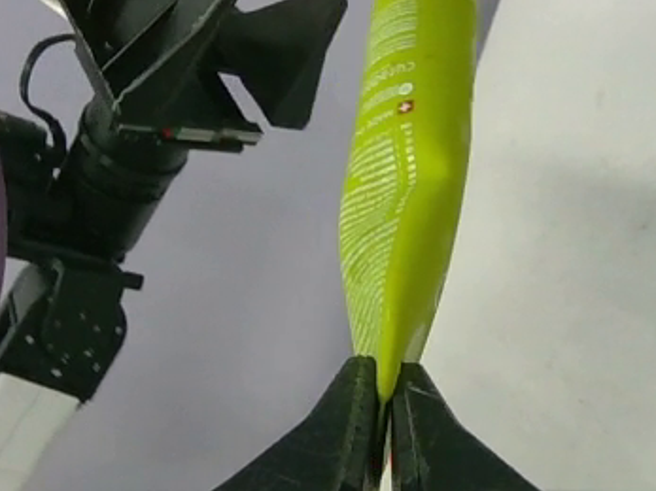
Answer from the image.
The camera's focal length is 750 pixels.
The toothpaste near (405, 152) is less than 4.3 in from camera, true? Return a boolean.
False
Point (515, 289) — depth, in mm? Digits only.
665
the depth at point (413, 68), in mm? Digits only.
175
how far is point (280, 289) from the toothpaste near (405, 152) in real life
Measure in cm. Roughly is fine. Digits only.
69
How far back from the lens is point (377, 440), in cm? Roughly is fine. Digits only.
10
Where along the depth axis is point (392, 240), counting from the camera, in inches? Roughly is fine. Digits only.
6
